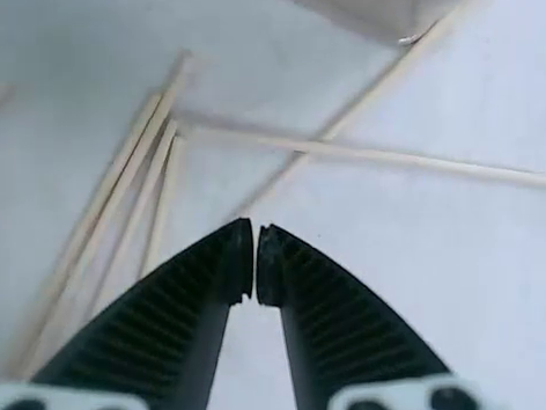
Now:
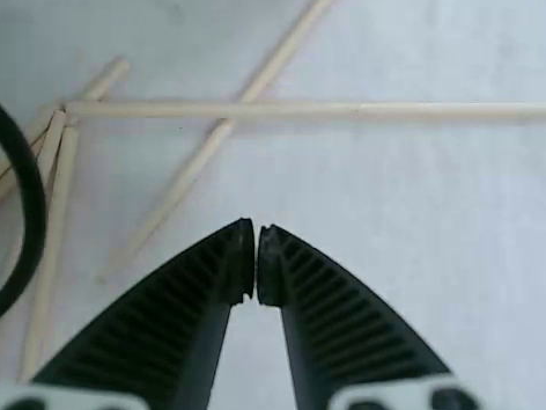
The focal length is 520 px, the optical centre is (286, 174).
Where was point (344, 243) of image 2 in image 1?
[382, 264]
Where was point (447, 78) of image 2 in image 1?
[489, 145]
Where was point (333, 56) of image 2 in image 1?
[401, 112]
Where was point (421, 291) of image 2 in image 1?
[434, 308]
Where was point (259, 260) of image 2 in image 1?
on the gripper
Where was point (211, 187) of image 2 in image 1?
[286, 205]
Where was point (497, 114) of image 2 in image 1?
[523, 181]
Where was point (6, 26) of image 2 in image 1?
[133, 44]
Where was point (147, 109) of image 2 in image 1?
[244, 134]
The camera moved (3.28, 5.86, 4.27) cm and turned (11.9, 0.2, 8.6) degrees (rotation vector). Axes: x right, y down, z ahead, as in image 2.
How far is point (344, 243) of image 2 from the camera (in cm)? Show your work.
Match in image 1: (382, 264)
Lens distortion: small
Corrected for the turn = (382, 264) rotated by (-11.9, -0.2, -8.6) degrees = (407, 364)
Parallax in y = 364 - 243 = 121 px
Pixels from centre = 364 - 174 = 190 px
Depth = (focal length * move down - pixels from centre * move ahead) / parallax = (520 * 5.86 - 190 * 4.27) / 121 = (3047.2 - 811.3) / 121 = 2235.9 / 121 = 18.5 cm
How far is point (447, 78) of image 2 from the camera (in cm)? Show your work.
Match in image 1: (489, 145)
Lens distortion: small
Corrected for the turn = (489, 145) rotated by (-11.9, -0.2, -8.6) degrees = (489, 223)
Parallax in y = 223 - 78 = 145 px
Pixels from centre = 223 - 174 = 49 px
Depth = (focal length * move down - pixels from centre * move ahead) / parallax = (520 * 5.86 - 49 * 4.27) / 145 = (3047.2 - 209.23) / 145 = 2837.97 / 145 = 19.6 cm
